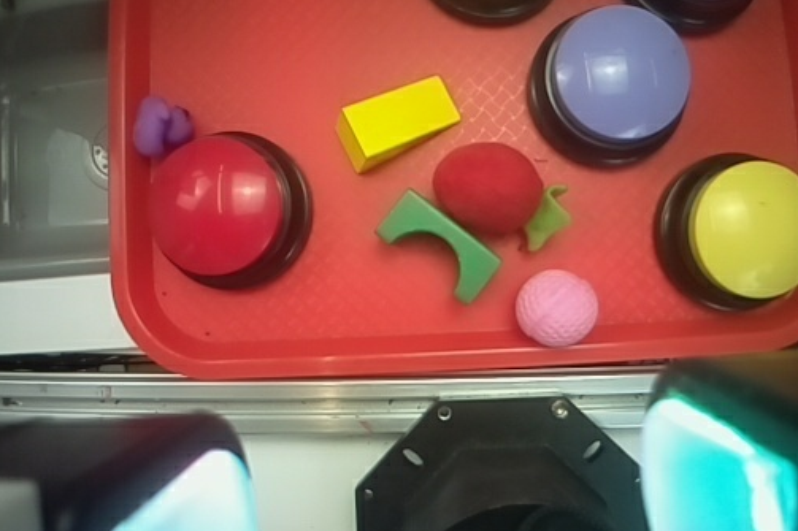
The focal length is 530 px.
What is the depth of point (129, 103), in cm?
28.0
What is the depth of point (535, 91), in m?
0.284
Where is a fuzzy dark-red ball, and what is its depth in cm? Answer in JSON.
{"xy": [489, 186], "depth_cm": 25.5}
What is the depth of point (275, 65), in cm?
29.3
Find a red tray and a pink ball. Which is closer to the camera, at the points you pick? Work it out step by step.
Red tray: at (257, 11), depth ~ 29.5 cm
Pink ball: at (556, 306), depth ~ 26.1 cm
Comparison: 26.1 < 29.5
Answer: pink ball
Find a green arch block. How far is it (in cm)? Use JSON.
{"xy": [452, 238], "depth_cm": 26.4}
